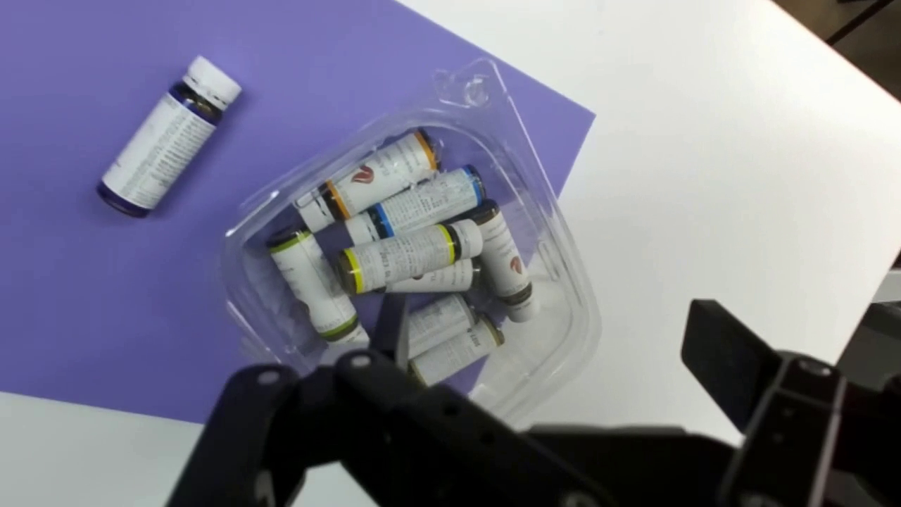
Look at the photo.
From the image, estimate how long the bottle at (177,129) really is. Report lengths in centimetres. A rough figure will do.
8
Work out which of the bottle at (177,129) and the smooth purple sheet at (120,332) is closer to the camera.
bottle
